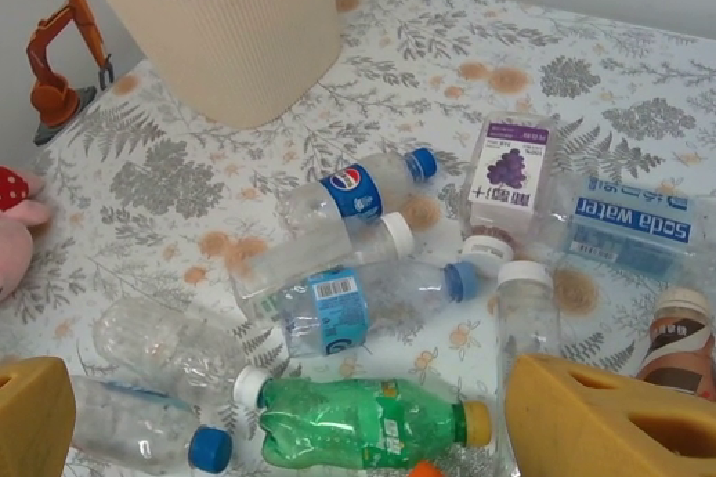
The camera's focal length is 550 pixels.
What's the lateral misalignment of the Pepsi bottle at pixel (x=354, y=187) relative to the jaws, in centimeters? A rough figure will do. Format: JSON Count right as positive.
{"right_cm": 6}

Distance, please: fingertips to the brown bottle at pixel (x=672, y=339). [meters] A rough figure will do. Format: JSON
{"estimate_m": 0.39}

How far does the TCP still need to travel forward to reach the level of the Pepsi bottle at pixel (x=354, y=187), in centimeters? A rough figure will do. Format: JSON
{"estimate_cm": 37}

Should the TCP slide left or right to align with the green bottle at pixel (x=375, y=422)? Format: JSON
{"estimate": "right"}

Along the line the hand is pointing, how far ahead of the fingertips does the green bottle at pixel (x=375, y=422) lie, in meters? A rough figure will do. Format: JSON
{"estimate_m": 0.19}

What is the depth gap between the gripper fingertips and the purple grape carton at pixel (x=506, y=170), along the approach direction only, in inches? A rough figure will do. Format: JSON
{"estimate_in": 14}

